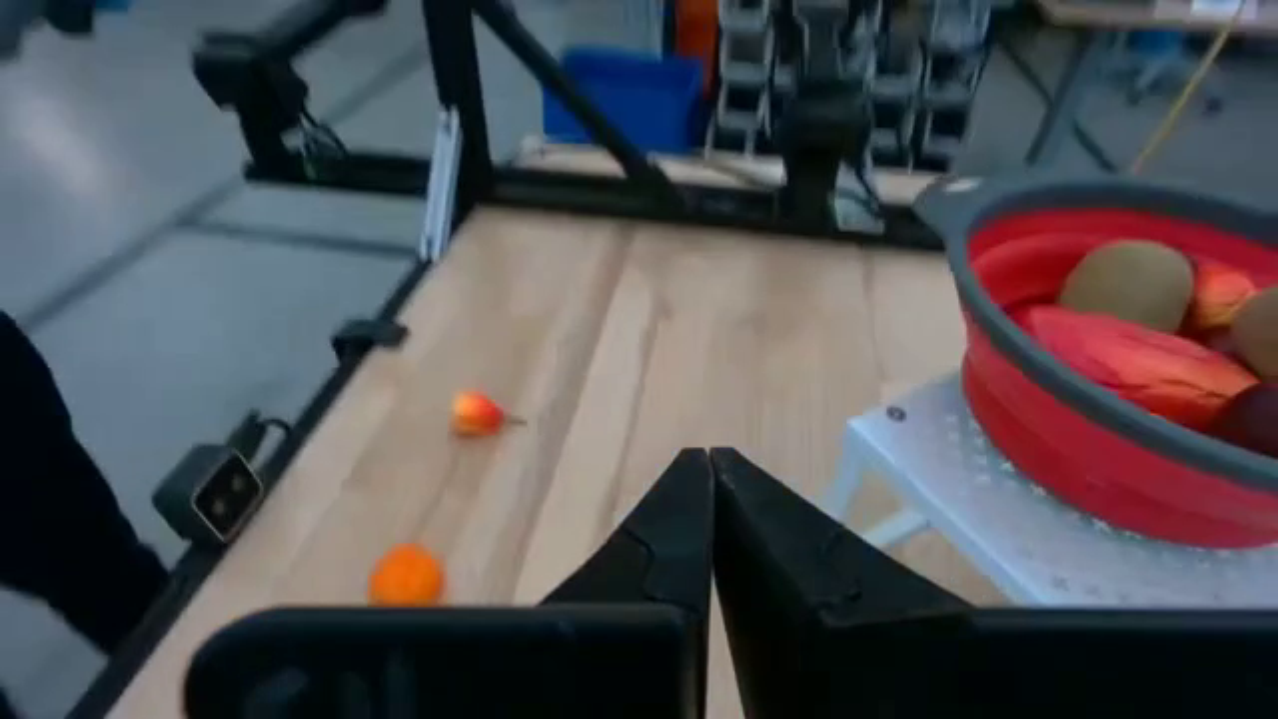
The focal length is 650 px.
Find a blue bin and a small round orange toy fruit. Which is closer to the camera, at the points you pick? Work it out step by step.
Blue bin: at (641, 86), depth ≈ 232.6 cm
Small round orange toy fruit: at (406, 582), depth ≈ 35.7 cm
Depths: 35.7 < 232.6
Closer to the camera: small round orange toy fruit
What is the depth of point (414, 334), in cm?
55.4
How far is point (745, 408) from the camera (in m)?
0.50
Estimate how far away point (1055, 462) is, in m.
0.26
